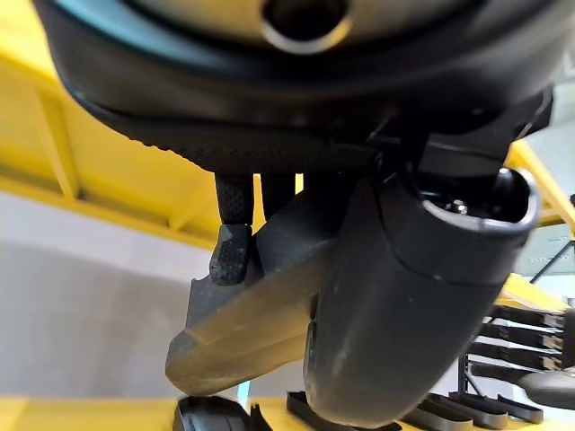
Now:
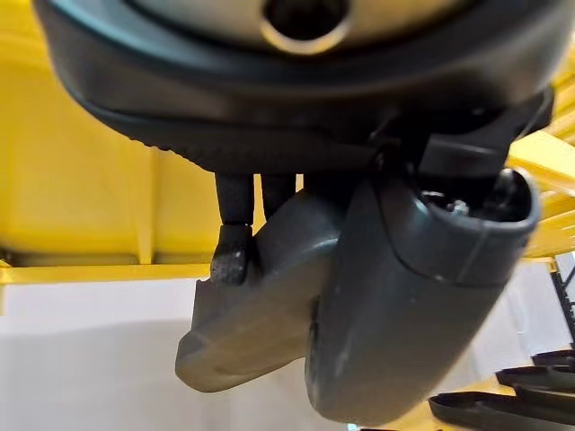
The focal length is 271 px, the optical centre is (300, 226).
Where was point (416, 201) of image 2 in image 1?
on the gripper
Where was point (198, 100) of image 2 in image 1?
on the gripper
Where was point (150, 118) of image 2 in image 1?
on the gripper
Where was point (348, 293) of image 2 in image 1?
on the gripper
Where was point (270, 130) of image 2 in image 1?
on the gripper
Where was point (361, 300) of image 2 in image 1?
on the gripper
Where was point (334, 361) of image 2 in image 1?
on the gripper
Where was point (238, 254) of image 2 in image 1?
moved
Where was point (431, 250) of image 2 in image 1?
on the gripper
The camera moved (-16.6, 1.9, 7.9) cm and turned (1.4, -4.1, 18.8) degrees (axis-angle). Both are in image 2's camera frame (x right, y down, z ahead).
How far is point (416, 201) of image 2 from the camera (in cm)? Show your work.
Match in image 1: it moves with the camera, so can't triangulate
Depth by eye ≈ 6.0 cm
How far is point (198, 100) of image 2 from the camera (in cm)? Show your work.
Match in image 1: it moves with the camera, so can't triangulate
Depth by eye ≈ 5.9 cm
